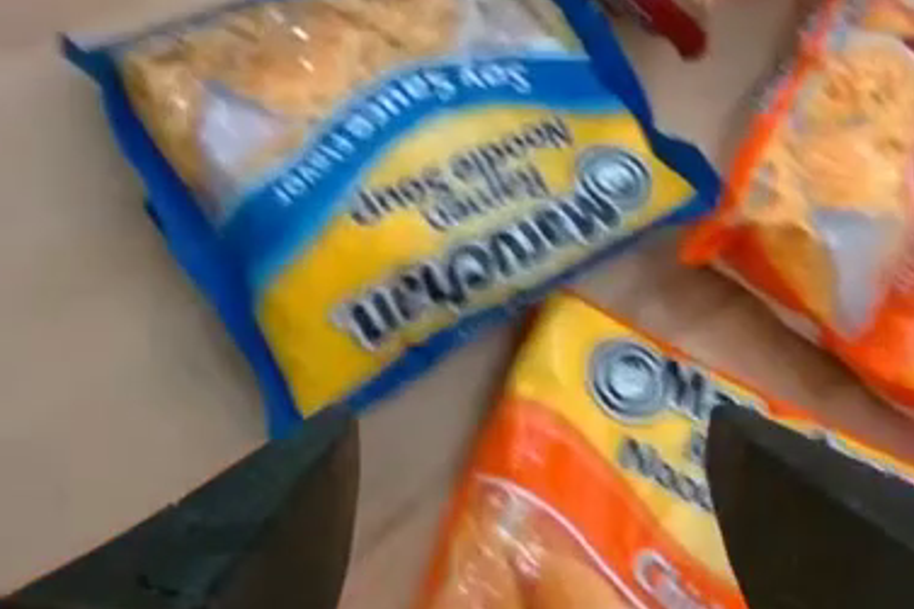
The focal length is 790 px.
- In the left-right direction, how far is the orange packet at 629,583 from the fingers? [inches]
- 1.1 in to the right
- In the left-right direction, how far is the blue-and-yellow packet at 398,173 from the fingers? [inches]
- 1.1 in to the left
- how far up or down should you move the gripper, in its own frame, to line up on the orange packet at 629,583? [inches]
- 2.7 in down
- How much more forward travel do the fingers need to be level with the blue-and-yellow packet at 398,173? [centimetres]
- 9.8 cm
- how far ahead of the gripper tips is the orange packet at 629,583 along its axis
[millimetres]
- 53 mm
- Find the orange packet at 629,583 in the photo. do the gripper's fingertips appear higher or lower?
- higher
